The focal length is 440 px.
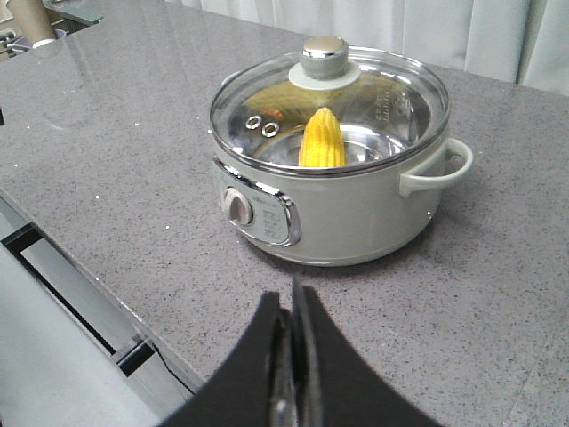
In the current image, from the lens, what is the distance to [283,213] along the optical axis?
15.27 inches

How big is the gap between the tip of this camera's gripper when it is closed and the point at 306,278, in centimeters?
34.0

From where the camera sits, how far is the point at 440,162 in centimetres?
39.5

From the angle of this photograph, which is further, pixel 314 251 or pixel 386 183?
pixel 314 251

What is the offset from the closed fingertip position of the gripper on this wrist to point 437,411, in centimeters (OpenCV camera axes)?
(11.9, 13.0, 22.8)

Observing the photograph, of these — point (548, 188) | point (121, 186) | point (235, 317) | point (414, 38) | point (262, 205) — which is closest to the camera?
point (262, 205)

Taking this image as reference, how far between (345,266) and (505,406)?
183mm

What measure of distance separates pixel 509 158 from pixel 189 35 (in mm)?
734

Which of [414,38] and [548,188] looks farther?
[414,38]

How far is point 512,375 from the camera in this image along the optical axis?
0.359 m

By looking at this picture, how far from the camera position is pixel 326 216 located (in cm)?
38.6

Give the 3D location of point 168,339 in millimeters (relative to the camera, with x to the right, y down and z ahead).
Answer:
(-107, 129, 417)

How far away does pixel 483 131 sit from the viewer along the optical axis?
610 millimetres

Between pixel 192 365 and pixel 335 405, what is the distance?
36.0 centimetres

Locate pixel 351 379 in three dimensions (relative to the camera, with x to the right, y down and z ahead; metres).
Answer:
(0.012, 0.029, 0.073)

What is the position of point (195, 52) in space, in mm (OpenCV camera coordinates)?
(-180, -313, 917)

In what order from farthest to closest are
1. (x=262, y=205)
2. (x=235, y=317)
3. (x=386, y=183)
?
(x=235, y=317)
(x=262, y=205)
(x=386, y=183)

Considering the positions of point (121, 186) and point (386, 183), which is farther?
point (121, 186)

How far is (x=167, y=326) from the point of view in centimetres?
42.7

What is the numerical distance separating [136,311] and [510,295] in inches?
14.31

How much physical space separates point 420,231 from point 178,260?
0.263 metres

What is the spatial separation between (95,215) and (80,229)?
27 millimetres

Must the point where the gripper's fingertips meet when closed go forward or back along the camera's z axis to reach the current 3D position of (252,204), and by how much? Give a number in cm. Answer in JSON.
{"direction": "forward", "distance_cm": 28.6}

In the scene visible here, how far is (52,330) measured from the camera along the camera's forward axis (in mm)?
1518

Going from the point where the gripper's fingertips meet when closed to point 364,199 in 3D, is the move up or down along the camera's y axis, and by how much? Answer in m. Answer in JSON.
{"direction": "up", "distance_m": 0.035}

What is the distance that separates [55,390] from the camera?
53.31 inches

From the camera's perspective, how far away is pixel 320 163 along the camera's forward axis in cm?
44.0
